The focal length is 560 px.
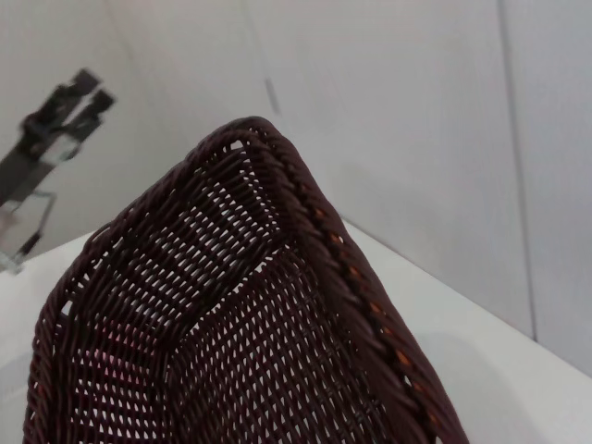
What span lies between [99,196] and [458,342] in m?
0.849

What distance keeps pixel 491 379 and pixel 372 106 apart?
22.8 centimetres

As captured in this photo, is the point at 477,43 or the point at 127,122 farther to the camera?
the point at 127,122

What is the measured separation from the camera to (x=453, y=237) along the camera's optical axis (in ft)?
1.496

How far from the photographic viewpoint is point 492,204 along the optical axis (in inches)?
15.23

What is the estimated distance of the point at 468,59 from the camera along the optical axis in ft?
1.085

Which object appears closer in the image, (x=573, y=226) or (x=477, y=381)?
(x=573, y=226)

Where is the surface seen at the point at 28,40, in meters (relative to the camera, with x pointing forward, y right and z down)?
(0.943, -0.457, -0.306)

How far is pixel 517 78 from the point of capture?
0.308 m

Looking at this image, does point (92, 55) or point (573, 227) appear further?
point (92, 55)

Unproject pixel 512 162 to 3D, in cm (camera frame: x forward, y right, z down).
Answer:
(34.7, 13.0, -3.8)

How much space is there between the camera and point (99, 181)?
1097 millimetres

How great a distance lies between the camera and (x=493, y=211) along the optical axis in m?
0.390

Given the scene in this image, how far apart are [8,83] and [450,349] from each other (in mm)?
864

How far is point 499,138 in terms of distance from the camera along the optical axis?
0.345m

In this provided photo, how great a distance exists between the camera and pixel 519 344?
44.1cm

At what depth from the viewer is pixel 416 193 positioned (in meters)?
0.465

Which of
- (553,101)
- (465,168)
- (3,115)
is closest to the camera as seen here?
(553,101)

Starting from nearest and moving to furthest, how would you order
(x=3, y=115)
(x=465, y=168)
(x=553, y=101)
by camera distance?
1. (x=553, y=101)
2. (x=465, y=168)
3. (x=3, y=115)

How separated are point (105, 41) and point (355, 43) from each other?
2.372 ft

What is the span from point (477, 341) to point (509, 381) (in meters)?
0.046

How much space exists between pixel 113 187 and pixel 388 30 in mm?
856

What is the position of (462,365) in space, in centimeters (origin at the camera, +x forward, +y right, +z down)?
(44.1, 12.5, 11.2)
